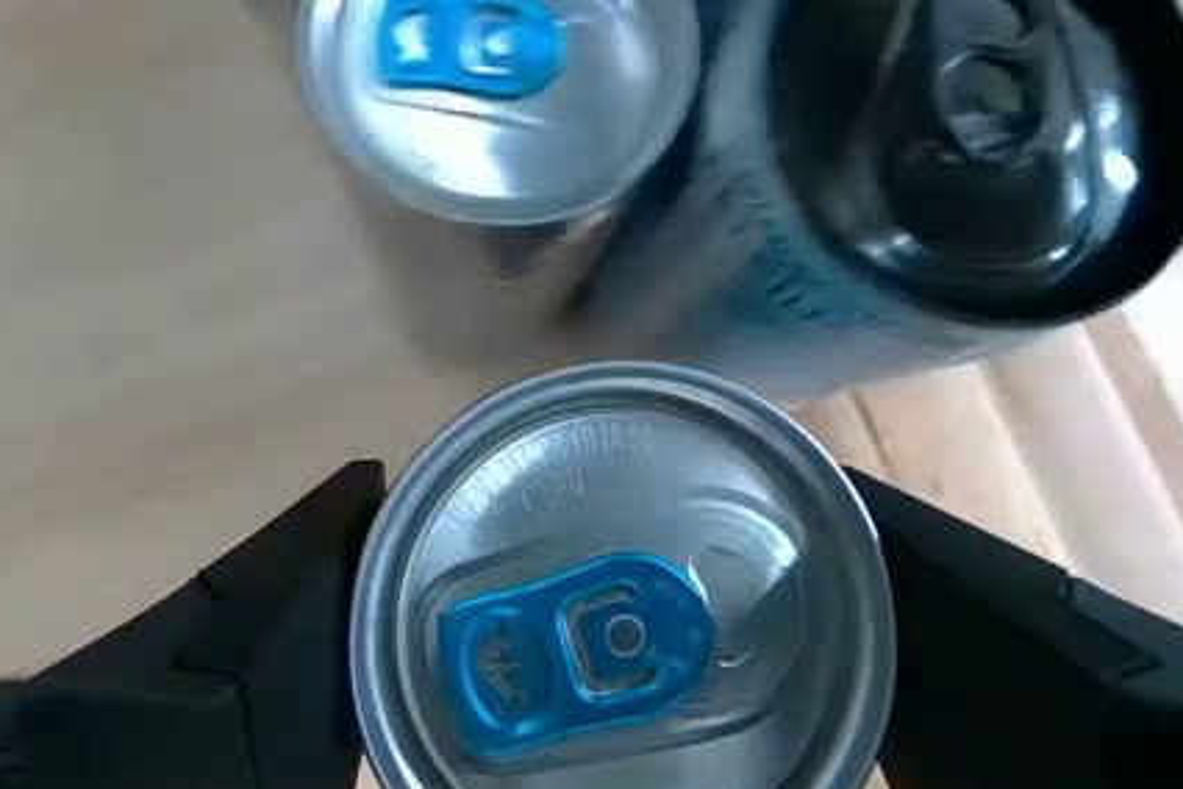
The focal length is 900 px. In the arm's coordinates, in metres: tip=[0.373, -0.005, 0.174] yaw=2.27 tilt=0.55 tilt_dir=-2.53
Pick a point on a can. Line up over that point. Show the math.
Can: at (501, 40)
Where the gripper would land: (626, 496)
Error right in the picture: about -0.016 m
Error up in the picture: about 0.059 m
Picture right, in the arm's axes = (cos(yaw), sin(yaw)) = (cos(2.27), sin(2.27)) = (-0.644, 0.765)
Picture up, in the arm's axes = (-sin(yaw), cos(yaw)) = (-0.765, -0.644)
Move = error right * picture right + error up * picture up = -0.016 * (-0.644, 0.765) + 0.059 * (-0.765, -0.644) = (-0.035, -0.050) m
New position = tip + move = (0.373, -0.005) + (-0.035, -0.050) = (0.338, -0.055) m
Distance to move = sqrt((-0.035)^2 + (-0.050)^2) = 0.061 m
Already lined up (within 0.02 m)? 0.061 >= 0.02, so no
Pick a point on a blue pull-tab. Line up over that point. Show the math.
Blue pull-tab: at (581, 648)
Where the gripper would land: (626, 496)
Error right in the picture: about -0.008 m
Error up in the picture: about -0.014 m
Picture right, in the arm's axes = (cos(yaw), sin(yaw)) = (cos(2.27), sin(2.27)) = (-0.644, 0.765)
Picture up, in the arm's axes = (-sin(yaw), cos(yaw)) = (-0.765, -0.644)
Move = error right * picture right + error up * picture up = -0.008 * (-0.644, 0.765) + (-0.014) * (-0.765, -0.644) = (0.016, 0.003) m
New position = tip + move = (0.373, -0.005) + (0.016, 0.003) = (0.389, -0.002) m
Distance to move = sqrt(0.016^2 + 0.003^2) = 0.016 m
Already lined up (within 0.02 m)? 0.016 < 0.02, so yes
